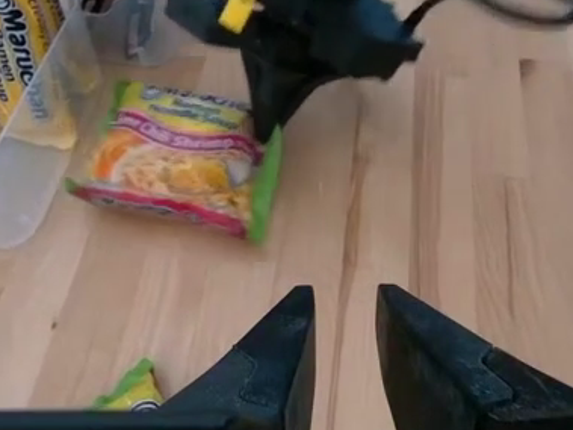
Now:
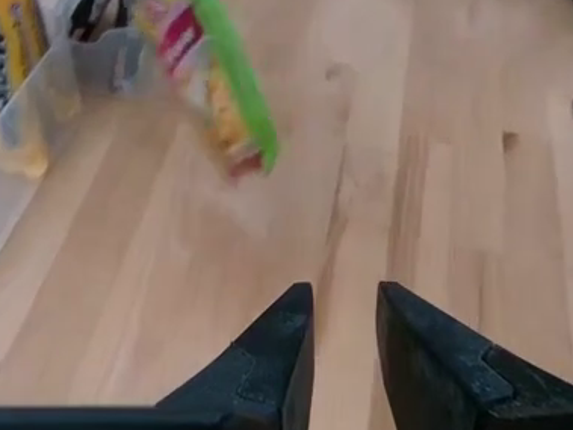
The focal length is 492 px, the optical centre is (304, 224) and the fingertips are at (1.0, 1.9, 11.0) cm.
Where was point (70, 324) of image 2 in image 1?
[115, 281]
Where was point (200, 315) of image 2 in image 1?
[234, 264]
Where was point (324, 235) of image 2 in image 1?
[347, 175]
